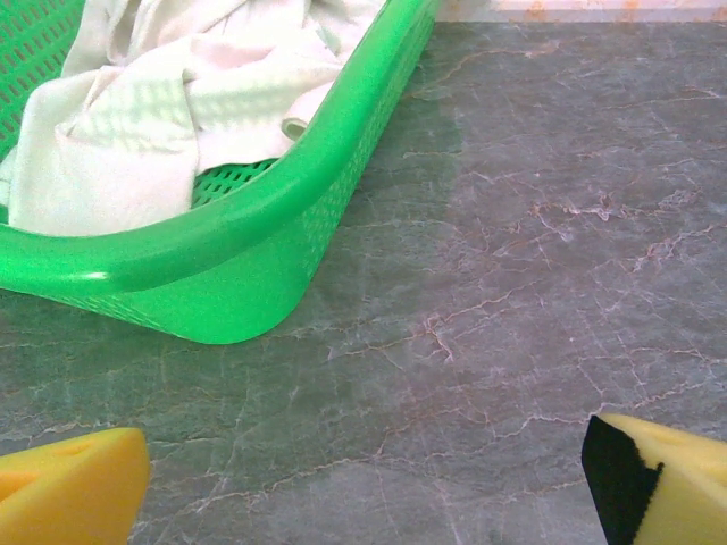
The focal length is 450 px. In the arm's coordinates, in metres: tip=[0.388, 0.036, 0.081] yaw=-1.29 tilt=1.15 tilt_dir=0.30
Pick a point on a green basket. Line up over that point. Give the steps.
Green basket: pixel (228, 273)
Where the gripper would land: (376, 514)
Error right in the image ≈ -0.040 m
Error up in the image ≈ 0.050 m
Image right, in the arm's axes = (cos(yaw), sin(yaw)) = (cos(-1.29), sin(-1.29)) = (0.277, -0.961)
Image up, in the arm's axes = (-sin(yaw), cos(yaw)) = (0.961, 0.277)
Move = error right · image right + error up · image up = -0.040 · (0.277, -0.961) + 0.050 · (0.961, 0.277) = (0.037, 0.052) m
New position = tip + move = (0.388, 0.036) + (0.037, 0.052) = (0.425, 0.088) m
Distance to move = √(0.037² + 0.052²) = 0.064 m
Lined up before moving (within 0.02 m)? 0.064 ≥ 0.02, so no
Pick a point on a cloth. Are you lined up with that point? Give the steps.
Cloth: pixel (173, 90)
Where the gripper would land: (376, 514)
Error right in the image ≈ -0.104 m
Error up in the image ≈ 0.195 m
Image right, in the arm's axes = (cos(yaw), sin(yaw)) = (cos(-1.29), sin(-1.29)) = (0.277, -0.961)
Image up, in the arm's axes = (-sin(yaw), cos(yaw)) = (0.961, 0.277)
Move = error right · image right + error up · image up = -0.104 · (0.277, -0.961) + 0.195 · (0.961, 0.277) = (0.159, 0.154) m
New position = tip + move = (0.388, 0.036) + (0.159, 0.154) = (0.547, 0.190) m
Distance to move = √(0.159² + 0.154²) = 0.221 m
Lined up (within 0.02 m)? 0.221 ≥ 0.02, so no
